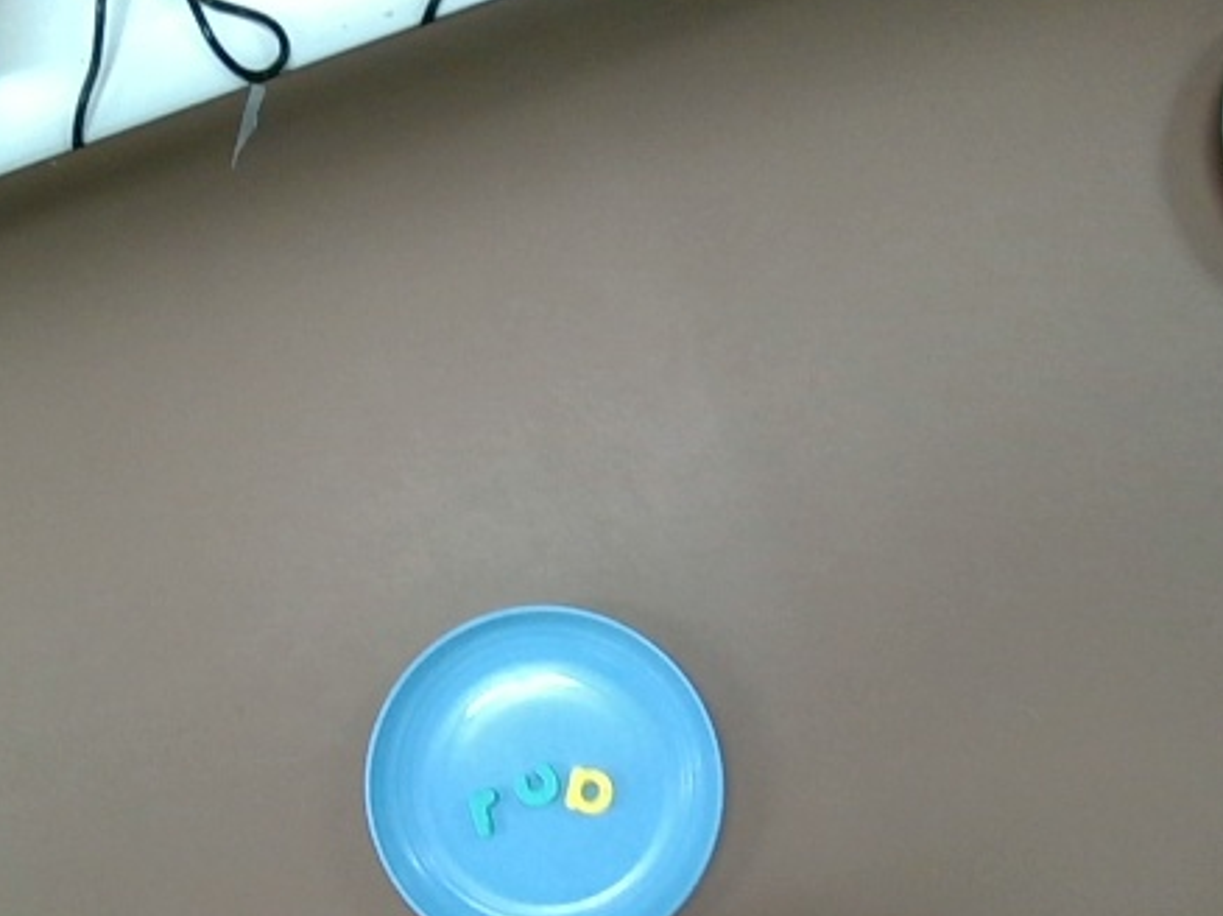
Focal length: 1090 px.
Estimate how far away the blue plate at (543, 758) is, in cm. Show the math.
True size: about 19.8 cm
Opposite edges: (417, 660), (672, 915)
Size in pixels = sqrt((672 - 417)^2 + (915 - 660)^2) = 361 px
Depth = focal length * true size / size in pixels = 1090 * 19.8 / 361 = 59.8 cm
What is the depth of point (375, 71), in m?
0.657
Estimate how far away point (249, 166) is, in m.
0.661
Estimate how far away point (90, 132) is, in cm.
63.3
